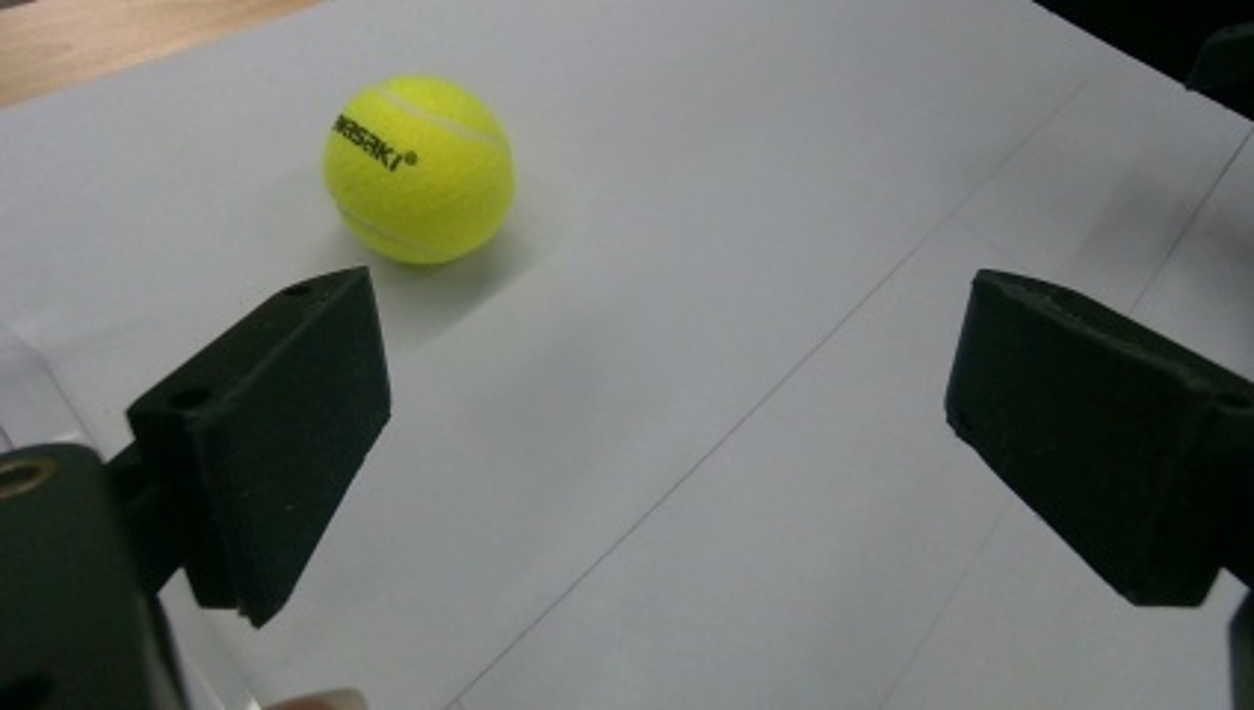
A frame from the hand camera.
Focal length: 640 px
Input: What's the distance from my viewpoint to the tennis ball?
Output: 20.5cm
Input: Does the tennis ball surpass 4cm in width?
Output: yes
